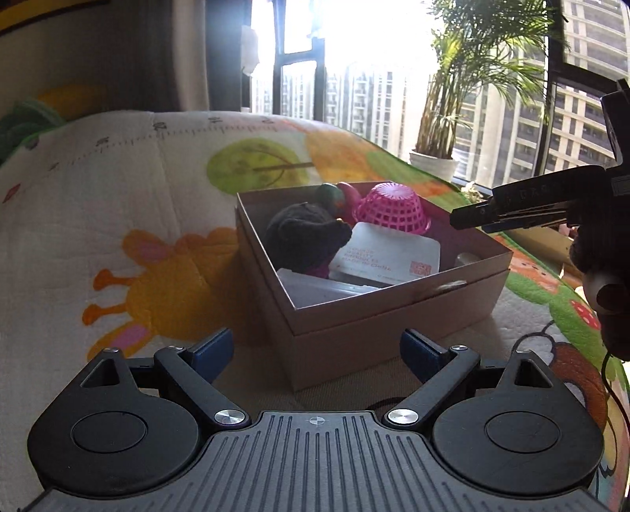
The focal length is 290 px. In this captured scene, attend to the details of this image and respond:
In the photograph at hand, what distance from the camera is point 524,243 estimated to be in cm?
150.5

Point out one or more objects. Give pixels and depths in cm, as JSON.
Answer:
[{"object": "open pink cardboard box", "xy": [394, 311], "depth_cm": 17.1}]

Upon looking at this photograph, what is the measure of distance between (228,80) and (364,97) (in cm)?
170.1

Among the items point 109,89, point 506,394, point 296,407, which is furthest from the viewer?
point 109,89

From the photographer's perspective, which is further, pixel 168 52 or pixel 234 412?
pixel 168 52

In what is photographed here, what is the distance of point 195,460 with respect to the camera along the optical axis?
4.4 cm

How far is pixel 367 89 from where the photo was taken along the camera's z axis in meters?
2.172

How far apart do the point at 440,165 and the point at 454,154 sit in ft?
1.413

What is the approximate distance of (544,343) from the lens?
7.88 inches

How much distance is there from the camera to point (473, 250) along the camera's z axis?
0.816 ft

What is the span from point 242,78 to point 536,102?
1.654m

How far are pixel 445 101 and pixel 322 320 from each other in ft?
5.674

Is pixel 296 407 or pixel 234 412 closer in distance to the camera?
pixel 234 412

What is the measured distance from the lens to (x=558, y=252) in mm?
1320

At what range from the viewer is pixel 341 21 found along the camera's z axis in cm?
195.5

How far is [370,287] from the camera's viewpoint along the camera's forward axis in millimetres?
197

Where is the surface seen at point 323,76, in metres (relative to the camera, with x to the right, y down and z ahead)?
(0.071, -1.679, 2.338)

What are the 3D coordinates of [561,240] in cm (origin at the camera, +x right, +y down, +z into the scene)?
(146.2, -11.2, 129.4)
